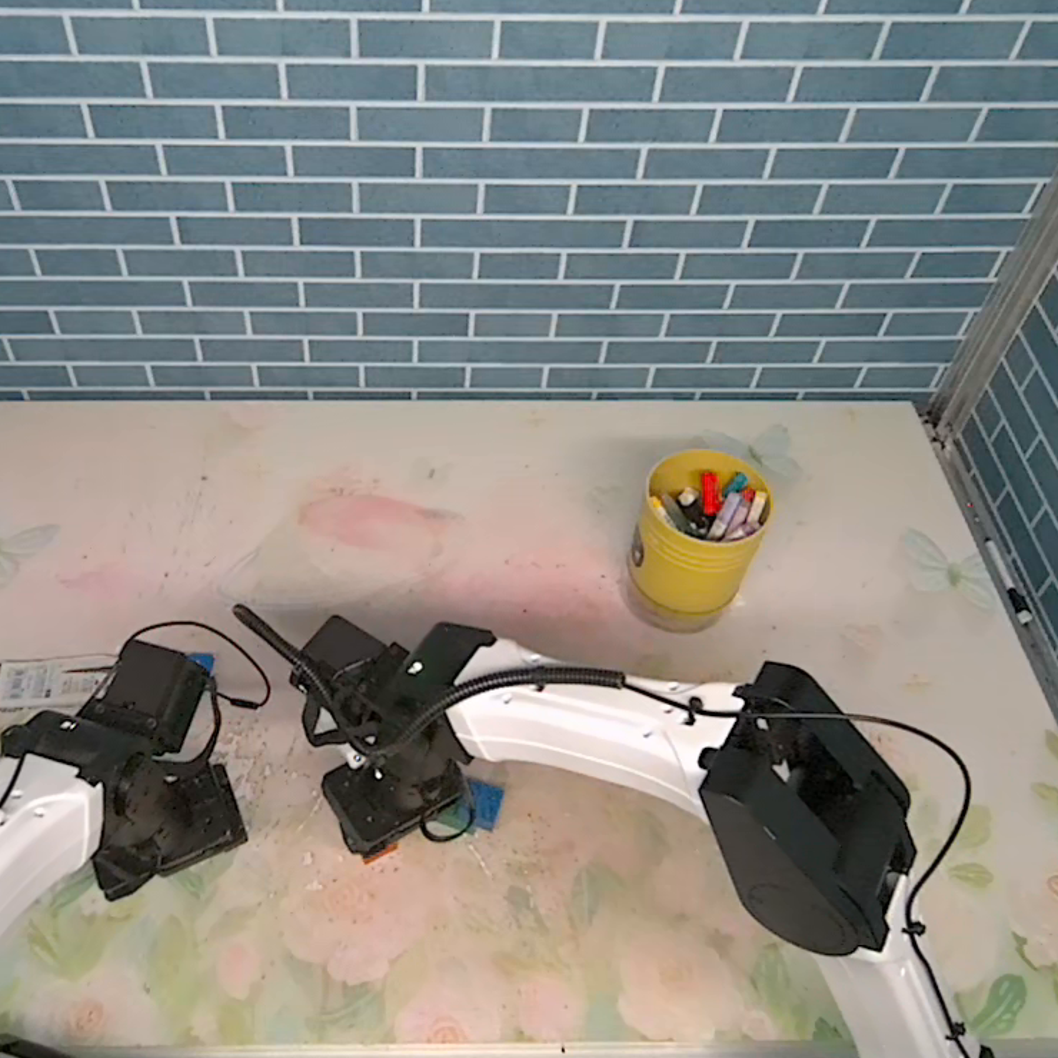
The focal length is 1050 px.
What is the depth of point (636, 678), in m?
0.605
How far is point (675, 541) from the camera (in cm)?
93.8
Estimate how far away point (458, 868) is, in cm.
89.5
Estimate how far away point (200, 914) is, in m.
0.869
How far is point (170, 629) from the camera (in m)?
0.740
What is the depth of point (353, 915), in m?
0.869
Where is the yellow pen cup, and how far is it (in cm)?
(704, 515), 100.0 cm
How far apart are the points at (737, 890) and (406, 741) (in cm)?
20.5
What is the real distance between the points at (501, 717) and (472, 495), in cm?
56.1
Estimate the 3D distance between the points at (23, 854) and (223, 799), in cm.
26.1
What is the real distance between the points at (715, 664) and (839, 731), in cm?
49.3
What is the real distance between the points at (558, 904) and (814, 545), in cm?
48.9
